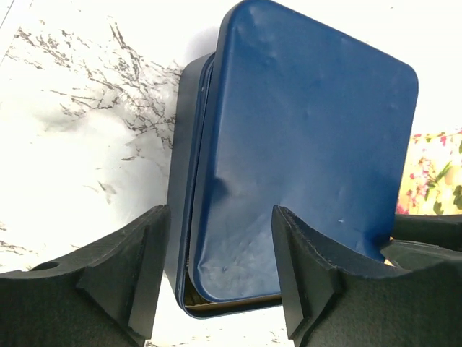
tool tip to the blue lid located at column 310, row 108 along axis ... 0.07 m
fingertip-to-floral cloth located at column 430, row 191 distance ... 0.35 m
the blue lid horizontal side vs hand ... right
